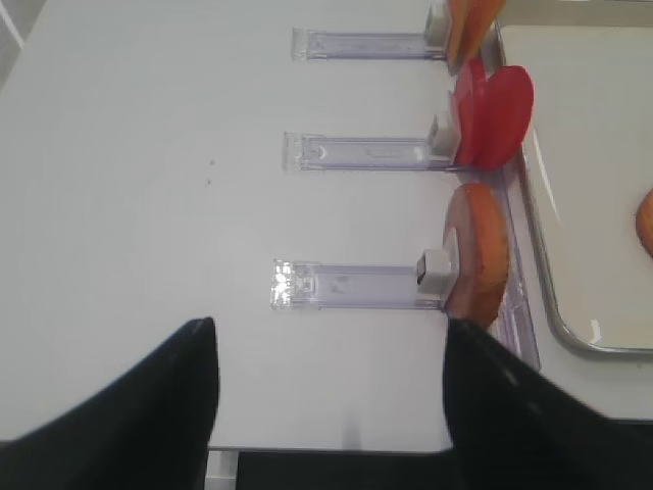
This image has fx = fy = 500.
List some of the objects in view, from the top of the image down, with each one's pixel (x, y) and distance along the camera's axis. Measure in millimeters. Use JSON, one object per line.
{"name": "red heart", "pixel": [469, 92], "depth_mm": 388}
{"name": "red heart", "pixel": [508, 103], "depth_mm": 375}
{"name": "white tray", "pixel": [588, 152], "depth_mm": 442}
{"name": "orange round disc", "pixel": [476, 217], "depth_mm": 295}

